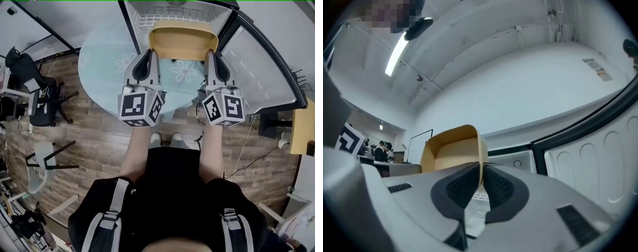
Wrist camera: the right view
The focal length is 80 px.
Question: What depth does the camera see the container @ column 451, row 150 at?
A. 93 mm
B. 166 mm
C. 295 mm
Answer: B

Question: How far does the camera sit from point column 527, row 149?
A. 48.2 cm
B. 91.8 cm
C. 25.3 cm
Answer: C

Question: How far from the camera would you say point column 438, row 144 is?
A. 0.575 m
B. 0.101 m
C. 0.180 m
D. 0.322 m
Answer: C

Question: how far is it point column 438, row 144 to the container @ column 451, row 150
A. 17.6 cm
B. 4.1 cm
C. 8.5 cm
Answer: B

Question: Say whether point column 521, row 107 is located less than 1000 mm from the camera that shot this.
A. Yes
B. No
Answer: A

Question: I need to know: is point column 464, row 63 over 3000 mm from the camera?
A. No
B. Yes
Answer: A

